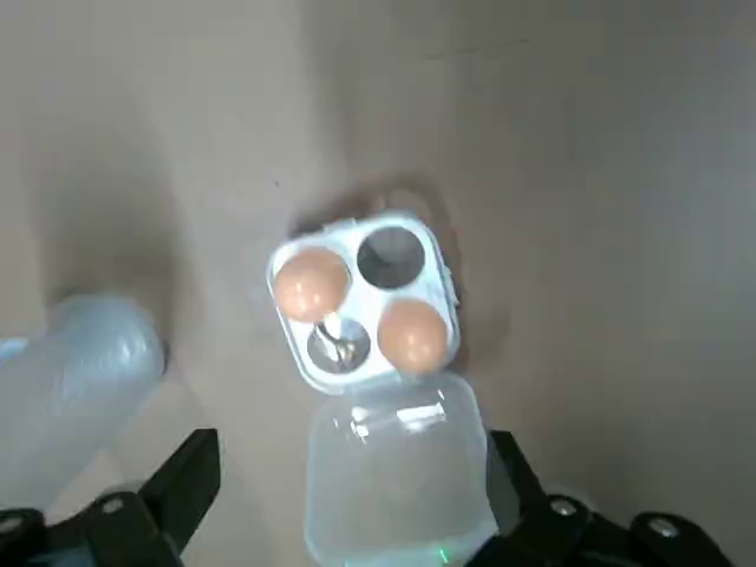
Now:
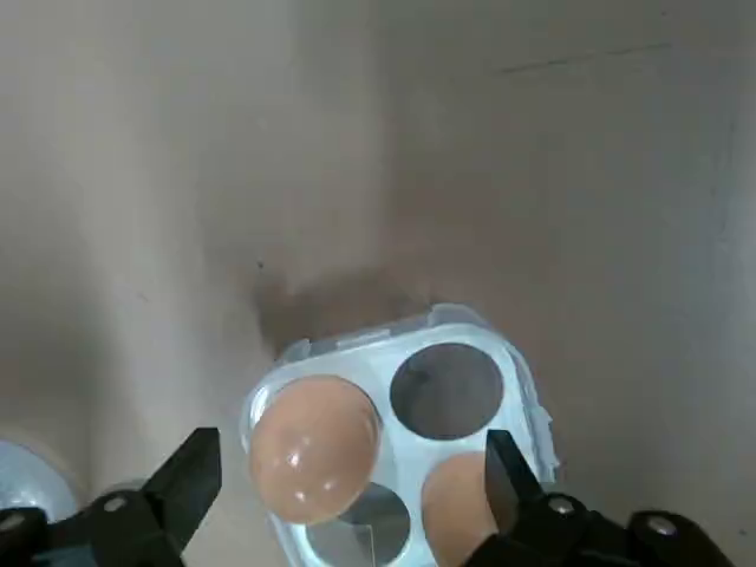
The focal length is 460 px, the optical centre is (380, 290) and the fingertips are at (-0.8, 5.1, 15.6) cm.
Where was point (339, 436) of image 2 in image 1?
[323, 274]
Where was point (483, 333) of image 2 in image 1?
[412, 219]
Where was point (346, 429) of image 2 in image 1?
[328, 272]
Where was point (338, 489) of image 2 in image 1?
[323, 303]
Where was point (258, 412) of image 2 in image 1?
[277, 267]
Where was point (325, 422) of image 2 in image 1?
[315, 268]
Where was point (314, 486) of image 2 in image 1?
[310, 301]
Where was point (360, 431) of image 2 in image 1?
[336, 274]
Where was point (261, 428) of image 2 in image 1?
[280, 274]
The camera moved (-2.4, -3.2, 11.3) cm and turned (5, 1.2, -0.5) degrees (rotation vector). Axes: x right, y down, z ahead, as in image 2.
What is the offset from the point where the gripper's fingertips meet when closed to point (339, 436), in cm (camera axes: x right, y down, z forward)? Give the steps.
Same point in image 1: (323, 274)
Lens distortion: small
Without the rotation = (323, 274) rotated by (-5, -1.2, 0.5) degrees = (313, 314)
Shift in y = 314 - 436 = -122 px
Pixels from centre = 314 - 290 = 24 px
Depth = (focal length * move down - pixels from centre * move ahead) / shift = (460 * (-3.2) - 24 * 11.3) / (-122) = (-1472 - 271.2) / (-122) = -1743.2 / (-122) = 14.3 cm
Right of the camera = (x - centre x) * depth / focal length = (339 - 380) * 14.3 / 460 = -1.3 cm
Down from the camera = (y - centre y) * depth / focal length = (436 - 290) * 14.3 / 460 = 4.5 cm
From the fingertips = (right, down, depth) - fingertips = (-1.3, 4.5, 14.3) - (-0.8, 5.1, 15.6) = (-0.5, -0.6, -1.3) cm
Would the fingertips close on that exact spot? yes
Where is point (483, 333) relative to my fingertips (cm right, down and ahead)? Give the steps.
Same point in image 1: (412, 219)
Lens distortion: small
Without the rotation = (412, 219) rotated by (-5, -1.2, 0.5) degrees = (403, 260)
Shift in x = 403 - 483 = -80 px
Pixels from centre = 403 - 380 = 23 px
Depth = (focal length * move right - pixels from centre * move ahead) / shift = (460 * (-2.4) - 23 * 11.3) / (-80) = (-1104 - 259.9) / (-80) = -1363.9 / (-80) = 17.0 cm
Right of the camera = (x - centre x) * depth / focal length = (483 - 380) * 17.0 / 460 = 3.8 cm
Down from the camera = (y - centre y) * depth / focal length = (333 - 290) * 17.0 / 460 = 1.6 cm
From the fingertips = (right, down, depth) - fingertips = (3.8, 1.6, 17.0) - (-0.8, 5.1, 15.6) = (4.6, -3.5, 1.4) cm
Would the fingertips close on that exact spot? no
